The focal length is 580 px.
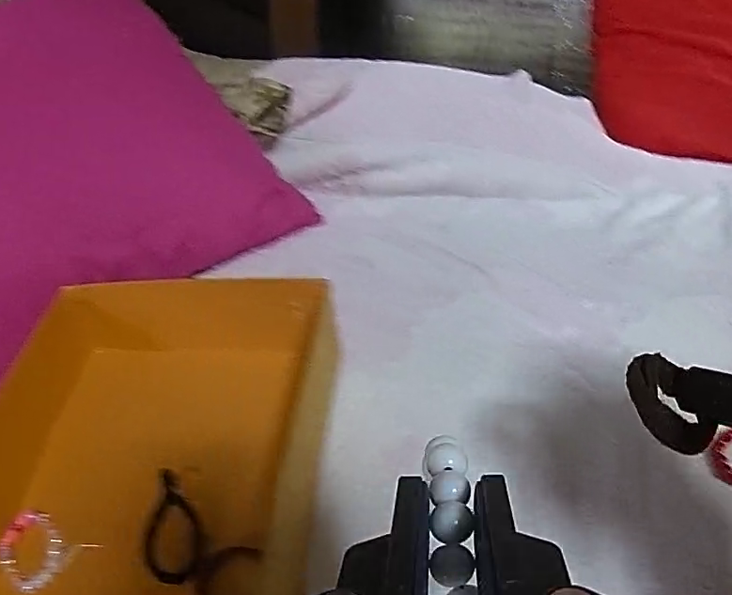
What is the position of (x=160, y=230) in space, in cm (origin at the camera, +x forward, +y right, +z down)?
(44.3, -16.6, -5.5)

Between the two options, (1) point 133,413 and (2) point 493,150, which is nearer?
(1) point 133,413

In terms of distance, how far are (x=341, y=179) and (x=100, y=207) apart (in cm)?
29.2

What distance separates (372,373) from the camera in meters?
0.375

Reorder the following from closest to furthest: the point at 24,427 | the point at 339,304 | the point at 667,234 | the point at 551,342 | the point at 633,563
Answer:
the point at 633,563, the point at 24,427, the point at 551,342, the point at 339,304, the point at 667,234

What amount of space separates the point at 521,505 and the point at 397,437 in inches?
3.27

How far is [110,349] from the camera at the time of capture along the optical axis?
403mm

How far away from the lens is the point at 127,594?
0.254 meters

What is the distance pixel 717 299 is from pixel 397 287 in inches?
10.68

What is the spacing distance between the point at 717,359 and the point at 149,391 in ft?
1.325

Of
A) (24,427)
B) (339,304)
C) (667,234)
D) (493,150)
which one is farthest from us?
(493,150)

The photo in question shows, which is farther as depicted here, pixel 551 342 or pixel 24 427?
pixel 551 342

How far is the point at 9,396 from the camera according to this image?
0.308 m

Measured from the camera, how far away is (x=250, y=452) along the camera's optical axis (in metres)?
0.322

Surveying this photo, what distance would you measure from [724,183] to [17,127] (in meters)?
0.758

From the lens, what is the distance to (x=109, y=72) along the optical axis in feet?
1.497

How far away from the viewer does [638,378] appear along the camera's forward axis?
0.203 metres

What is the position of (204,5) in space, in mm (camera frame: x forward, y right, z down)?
(888, -292, -507)

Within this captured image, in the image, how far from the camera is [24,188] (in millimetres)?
376

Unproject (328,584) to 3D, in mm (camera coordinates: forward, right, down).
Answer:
(258, -22, 139)

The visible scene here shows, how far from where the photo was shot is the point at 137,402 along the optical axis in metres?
0.360

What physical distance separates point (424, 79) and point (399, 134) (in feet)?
0.372
